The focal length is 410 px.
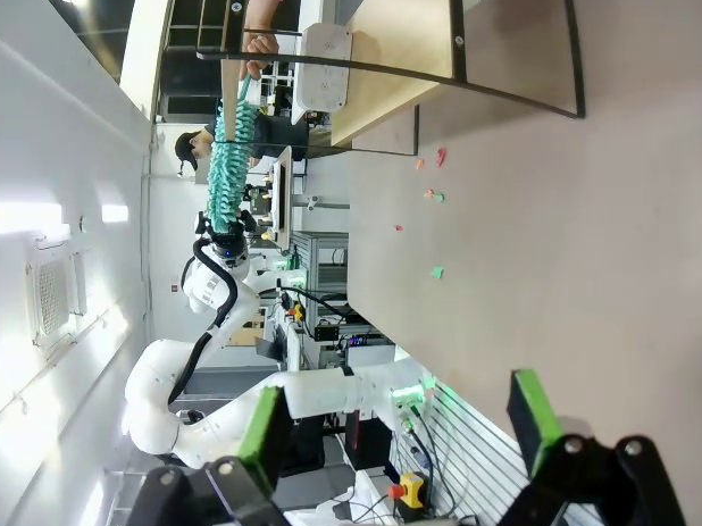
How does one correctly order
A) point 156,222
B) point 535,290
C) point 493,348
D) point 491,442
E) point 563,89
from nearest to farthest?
point 563,89 → point 535,290 → point 493,348 → point 491,442 → point 156,222

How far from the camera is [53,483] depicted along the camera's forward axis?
226.6 centimetres

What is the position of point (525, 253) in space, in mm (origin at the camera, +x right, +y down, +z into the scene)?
(202, -11, 450)

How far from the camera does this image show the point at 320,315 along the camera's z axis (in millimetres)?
2600

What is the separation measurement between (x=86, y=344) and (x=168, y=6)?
16.692 ft

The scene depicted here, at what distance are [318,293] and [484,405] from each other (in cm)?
190.8

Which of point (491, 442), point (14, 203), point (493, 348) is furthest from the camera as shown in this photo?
point (14, 203)

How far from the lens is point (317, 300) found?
2.39 m

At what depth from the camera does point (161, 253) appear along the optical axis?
5.88 meters

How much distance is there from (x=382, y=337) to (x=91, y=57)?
12.030ft

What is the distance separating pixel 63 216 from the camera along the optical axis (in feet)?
9.51

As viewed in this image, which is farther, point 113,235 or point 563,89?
point 113,235

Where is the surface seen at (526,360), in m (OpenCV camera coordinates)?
(0.205, 0.113, 0.443)

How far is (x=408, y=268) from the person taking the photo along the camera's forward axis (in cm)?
75.7

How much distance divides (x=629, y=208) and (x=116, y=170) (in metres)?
5.17

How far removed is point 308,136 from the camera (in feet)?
8.66

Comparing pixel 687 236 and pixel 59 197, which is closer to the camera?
pixel 687 236

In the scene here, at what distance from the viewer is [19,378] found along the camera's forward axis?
2.02 meters

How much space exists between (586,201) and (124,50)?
259.38 inches

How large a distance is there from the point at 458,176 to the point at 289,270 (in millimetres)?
2142

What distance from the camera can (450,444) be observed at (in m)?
0.83

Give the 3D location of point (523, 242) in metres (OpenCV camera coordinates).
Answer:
(0.200, -0.024, 0.453)

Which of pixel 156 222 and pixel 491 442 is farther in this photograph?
pixel 156 222
